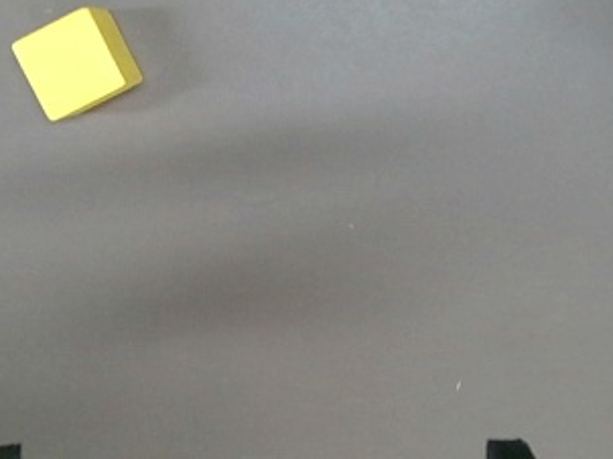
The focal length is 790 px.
Measured across, the block at (74, 59) comes to 5.7 cm.
The block at (74, 59) appears at a camera distance of 43.9 cm.
